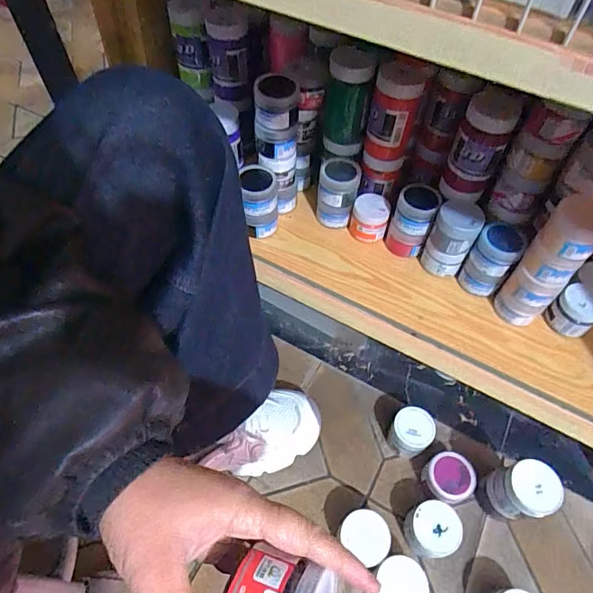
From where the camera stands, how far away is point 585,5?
25.5 cm

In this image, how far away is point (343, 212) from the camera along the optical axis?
0.672 meters

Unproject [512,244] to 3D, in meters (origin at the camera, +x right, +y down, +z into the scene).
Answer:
(0.274, -0.066, 0.550)

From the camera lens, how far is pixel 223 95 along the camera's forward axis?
0.726 metres

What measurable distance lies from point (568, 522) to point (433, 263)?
384 millimetres

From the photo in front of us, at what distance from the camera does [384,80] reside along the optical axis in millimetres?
545

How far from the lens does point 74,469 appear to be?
22.0 centimetres

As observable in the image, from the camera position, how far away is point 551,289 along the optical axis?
1.747 feet

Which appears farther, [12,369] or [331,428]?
[331,428]

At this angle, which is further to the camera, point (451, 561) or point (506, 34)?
point (451, 561)

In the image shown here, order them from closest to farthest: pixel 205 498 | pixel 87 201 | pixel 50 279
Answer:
pixel 205 498
pixel 50 279
pixel 87 201

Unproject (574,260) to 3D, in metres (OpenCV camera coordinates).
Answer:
(0.315, -0.040, 0.489)

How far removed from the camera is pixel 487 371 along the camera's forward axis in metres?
0.572

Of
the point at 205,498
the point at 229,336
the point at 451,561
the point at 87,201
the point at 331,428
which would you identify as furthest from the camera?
the point at 331,428

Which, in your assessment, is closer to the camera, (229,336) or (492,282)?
(229,336)

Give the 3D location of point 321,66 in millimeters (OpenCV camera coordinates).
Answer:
(35, -315, 600)

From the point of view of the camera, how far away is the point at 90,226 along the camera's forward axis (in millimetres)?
318

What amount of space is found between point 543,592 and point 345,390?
347 mm

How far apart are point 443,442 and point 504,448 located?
8.9 cm

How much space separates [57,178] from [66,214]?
0.082 feet

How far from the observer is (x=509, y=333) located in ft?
1.950

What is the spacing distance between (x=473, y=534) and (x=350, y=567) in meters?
0.420

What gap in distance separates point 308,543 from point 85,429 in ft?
0.423
